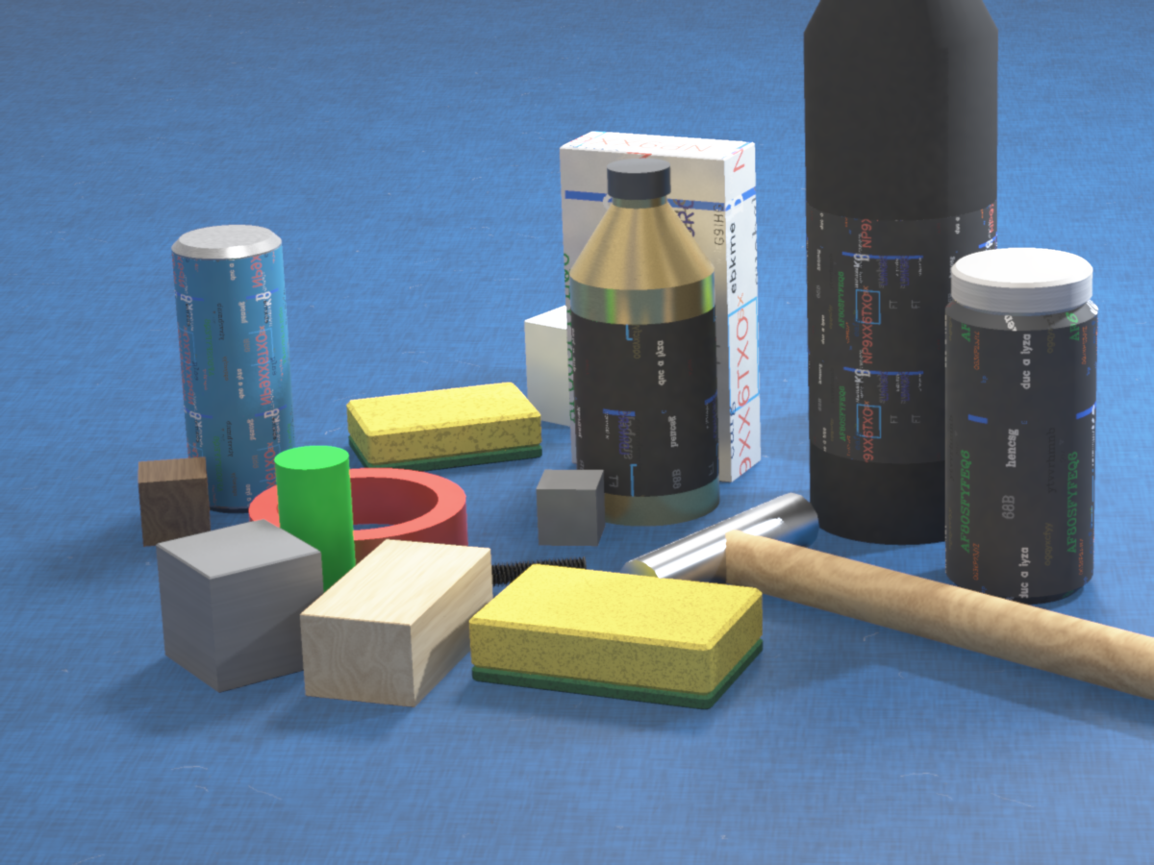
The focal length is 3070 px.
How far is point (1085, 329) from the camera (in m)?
1.313
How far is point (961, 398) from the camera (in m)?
1.328
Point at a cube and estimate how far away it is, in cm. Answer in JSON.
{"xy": [570, 507], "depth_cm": 143.4}
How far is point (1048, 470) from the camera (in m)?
1.322
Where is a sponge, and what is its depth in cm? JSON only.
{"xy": [444, 429], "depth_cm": 154.7}
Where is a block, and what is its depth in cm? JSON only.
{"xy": [173, 499], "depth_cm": 145.5}
